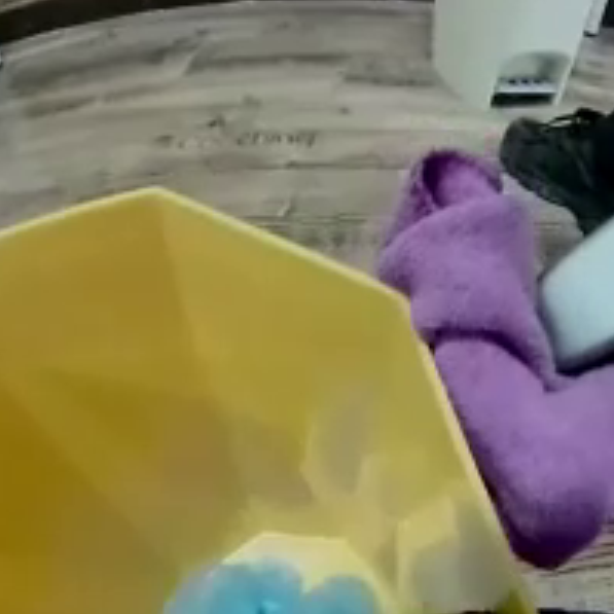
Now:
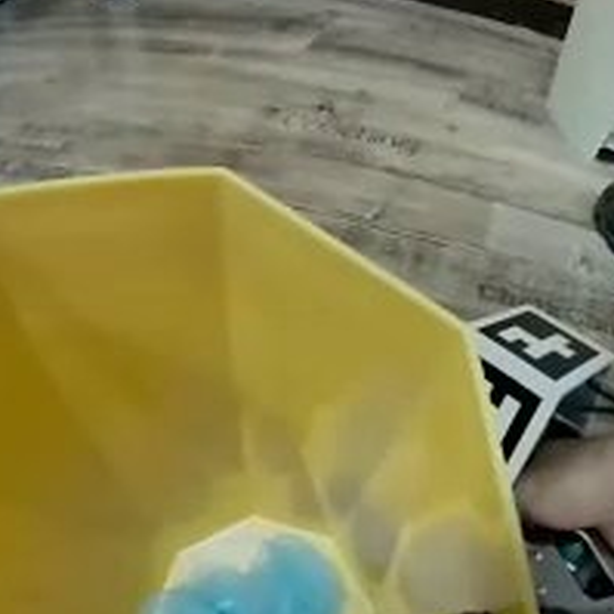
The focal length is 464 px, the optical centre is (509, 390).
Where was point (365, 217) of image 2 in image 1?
[278, 215]
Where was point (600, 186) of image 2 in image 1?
[500, 129]
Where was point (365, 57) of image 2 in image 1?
[244, 64]
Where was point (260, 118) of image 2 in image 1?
[156, 150]
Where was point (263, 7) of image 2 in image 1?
[133, 44]
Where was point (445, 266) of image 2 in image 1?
[366, 241]
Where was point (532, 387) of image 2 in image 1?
moved
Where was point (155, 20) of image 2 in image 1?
[31, 86]
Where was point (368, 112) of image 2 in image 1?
[259, 116]
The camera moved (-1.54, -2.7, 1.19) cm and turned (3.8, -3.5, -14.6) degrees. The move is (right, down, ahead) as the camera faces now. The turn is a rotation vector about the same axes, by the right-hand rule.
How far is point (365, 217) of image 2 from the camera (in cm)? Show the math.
Match in image 1: (278, 215)
Lens distortion: too large to triangulate
Depth: about 52.4 cm
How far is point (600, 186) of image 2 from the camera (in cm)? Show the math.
Match in image 1: (500, 129)
Lens distortion: too large to triangulate
Depth: about 69.3 cm
